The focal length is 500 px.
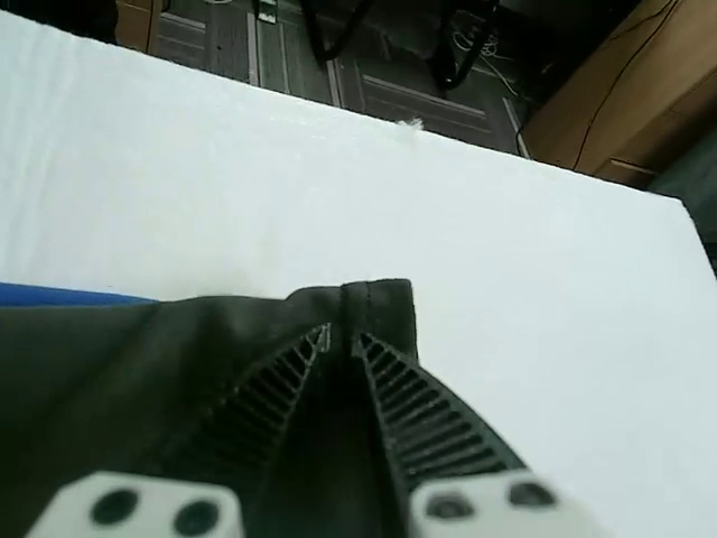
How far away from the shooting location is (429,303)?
217 millimetres

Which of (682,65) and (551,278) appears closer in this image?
(551,278)

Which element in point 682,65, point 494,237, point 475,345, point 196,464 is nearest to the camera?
point 196,464

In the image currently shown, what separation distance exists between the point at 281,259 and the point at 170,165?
56 mm

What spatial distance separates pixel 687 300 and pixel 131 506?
32.0 cm

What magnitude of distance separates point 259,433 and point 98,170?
13.3cm

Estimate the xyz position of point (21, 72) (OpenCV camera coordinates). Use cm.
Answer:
(-13.0, -7.4, 18.8)

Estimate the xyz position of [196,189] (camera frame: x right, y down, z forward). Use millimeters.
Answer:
(-66, -31, 195)

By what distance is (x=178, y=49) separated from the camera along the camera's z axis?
131.1cm

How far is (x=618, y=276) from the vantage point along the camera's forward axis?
11.23 inches

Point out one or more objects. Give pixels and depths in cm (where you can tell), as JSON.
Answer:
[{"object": "blue strip", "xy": [67, 294], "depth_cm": 15.2}, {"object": "wooden cabinet", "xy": [627, 91], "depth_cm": 133.3}, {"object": "dark shirt", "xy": [169, 359]}]

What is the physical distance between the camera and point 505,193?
0.919 ft

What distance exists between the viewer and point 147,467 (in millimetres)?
82

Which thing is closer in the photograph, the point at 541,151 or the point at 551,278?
the point at 551,278

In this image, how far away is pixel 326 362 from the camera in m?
0.124

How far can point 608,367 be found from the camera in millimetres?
244

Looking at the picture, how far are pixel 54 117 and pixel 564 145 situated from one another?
1.568 meters

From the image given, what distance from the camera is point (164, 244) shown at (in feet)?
0.584
